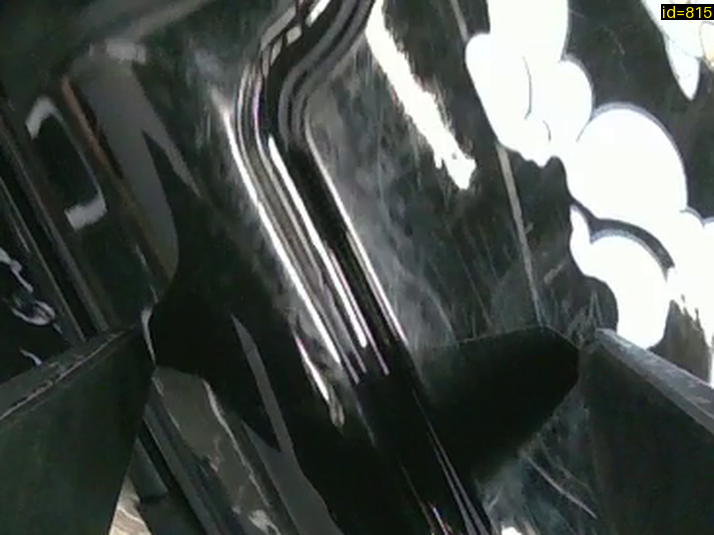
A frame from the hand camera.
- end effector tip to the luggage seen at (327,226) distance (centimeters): 2.8
